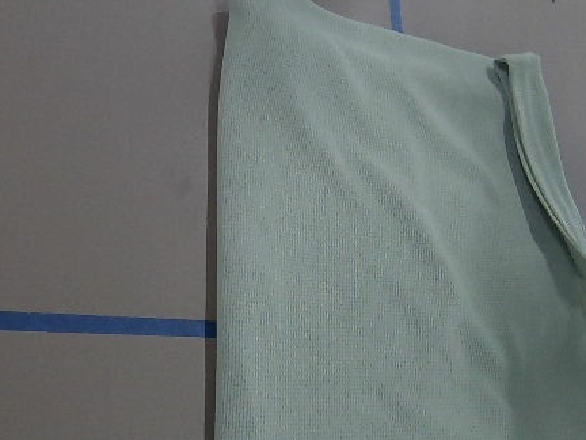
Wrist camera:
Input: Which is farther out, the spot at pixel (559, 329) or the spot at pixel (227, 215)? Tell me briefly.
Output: The farther one is the spot at pixel (559, 329).
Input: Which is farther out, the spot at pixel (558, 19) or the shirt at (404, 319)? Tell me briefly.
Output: The farther one is the spot at pixel (558, 19).
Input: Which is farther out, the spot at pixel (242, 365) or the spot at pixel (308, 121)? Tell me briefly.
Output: The farther one is the spot at pixel (308, 121).
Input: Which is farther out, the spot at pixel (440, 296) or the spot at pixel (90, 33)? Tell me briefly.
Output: The farther one is the spot at pixel (440, 296).
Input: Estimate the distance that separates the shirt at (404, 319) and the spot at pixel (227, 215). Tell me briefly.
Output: Straight line: 14.2 cm.
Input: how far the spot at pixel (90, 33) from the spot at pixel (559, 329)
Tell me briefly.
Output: About 39.9 cm, straight-line.
